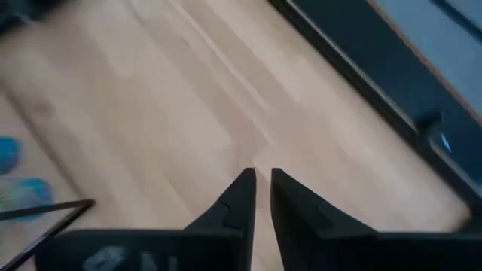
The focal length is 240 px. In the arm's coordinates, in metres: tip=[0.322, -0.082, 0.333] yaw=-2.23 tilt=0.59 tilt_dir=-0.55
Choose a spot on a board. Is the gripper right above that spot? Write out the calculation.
Board: pixel (262, 181)
Spot straight below the gripper: (259, 185)
Error right in the picture: about 0.006 m
Error up in the picture: about 0.008 m
Picture right, in the arm's axes = (cos(yaw), sin(yaw)) = (cos(-2.23), sin(-2.23)) = (-0.612, -0.790)
Picture up, in the arm's axes = (-sin(yaw), cos(yaw)) = (0.790, -0.612)
Move = error right * picture right + error up * picture up = 0.006 * (-0.612, -0.790) + 0.008 * (0.790, -0.612) = (0.003, -0.010) m
New position = tip + move = (0.322, -0.082) + (0.003, -0.010) = (0.325, -0.092) m
Length of the move = sqrt(0.003^2 + (-0.010)^2) = 0.010 m
Lined up (within 0.02 m)? 0.010 < 0.02, so yes
